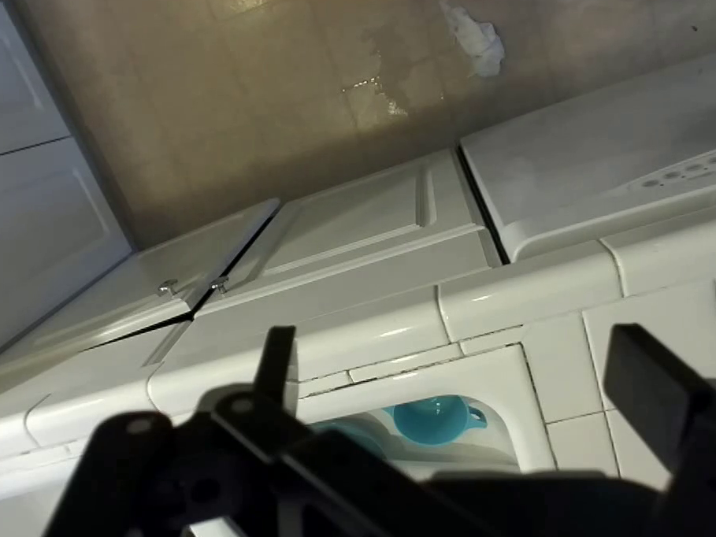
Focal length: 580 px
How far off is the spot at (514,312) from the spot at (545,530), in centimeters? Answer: Best guess: 45.8 cm.
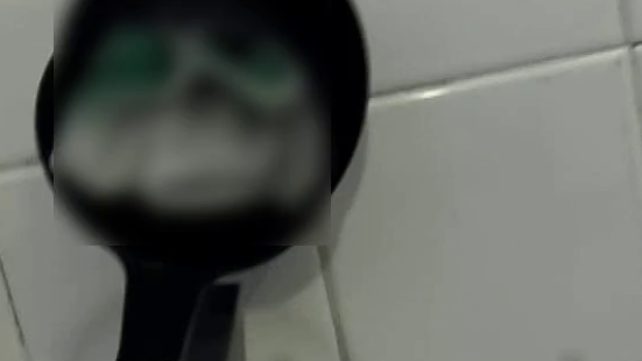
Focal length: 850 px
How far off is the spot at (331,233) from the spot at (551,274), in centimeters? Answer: Best guess: 7.6 cm.
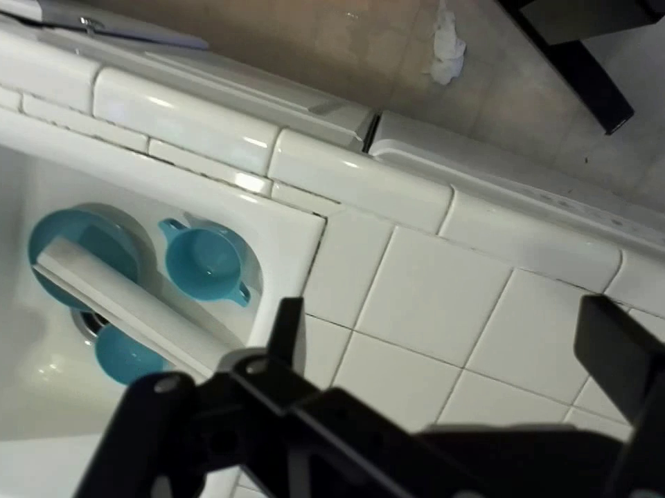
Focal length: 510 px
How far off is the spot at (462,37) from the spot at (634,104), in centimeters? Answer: Best guess: 46.2 cm.
